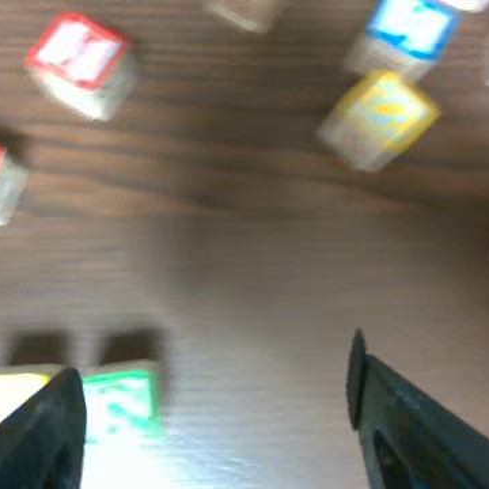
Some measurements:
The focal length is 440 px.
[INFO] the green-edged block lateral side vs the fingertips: left
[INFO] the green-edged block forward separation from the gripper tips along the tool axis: 6 cm
